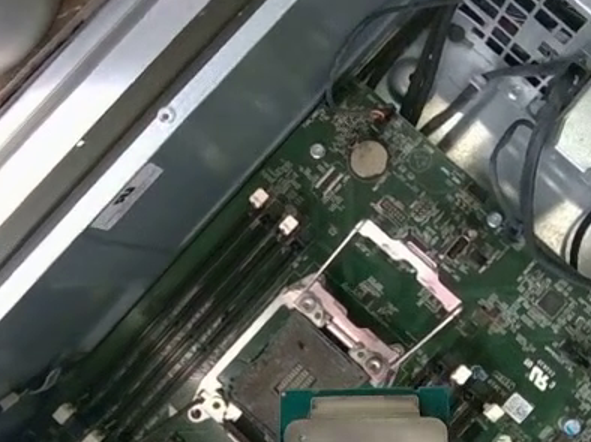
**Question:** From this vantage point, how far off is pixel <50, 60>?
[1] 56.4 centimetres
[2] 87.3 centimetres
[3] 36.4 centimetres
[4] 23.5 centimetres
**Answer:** [3] 36.4 centimetres

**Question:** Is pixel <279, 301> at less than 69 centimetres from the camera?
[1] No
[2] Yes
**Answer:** [2] Yes

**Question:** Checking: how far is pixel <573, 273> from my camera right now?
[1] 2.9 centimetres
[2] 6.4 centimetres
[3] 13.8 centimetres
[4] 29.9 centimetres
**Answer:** [4] 29.9 centimetres

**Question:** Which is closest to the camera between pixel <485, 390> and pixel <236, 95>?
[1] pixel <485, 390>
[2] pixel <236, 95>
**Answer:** [2] pixel <236, 95>

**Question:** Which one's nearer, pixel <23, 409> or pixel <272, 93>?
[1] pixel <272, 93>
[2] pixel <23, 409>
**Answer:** [1] pixel <272, 93>

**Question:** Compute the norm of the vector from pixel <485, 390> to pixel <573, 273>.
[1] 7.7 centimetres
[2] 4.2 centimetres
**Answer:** [1] 7.7 centimetres

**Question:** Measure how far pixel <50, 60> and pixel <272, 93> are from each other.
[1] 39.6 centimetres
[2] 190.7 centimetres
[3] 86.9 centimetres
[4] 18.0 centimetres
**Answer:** [4] 18.0 centimetres

